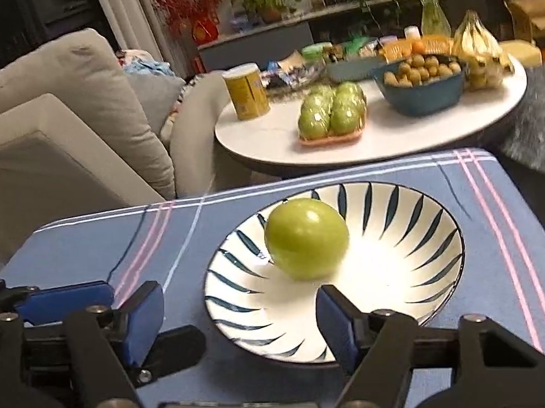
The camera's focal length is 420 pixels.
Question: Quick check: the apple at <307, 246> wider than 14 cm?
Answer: no

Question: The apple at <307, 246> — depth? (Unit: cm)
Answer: 27.7

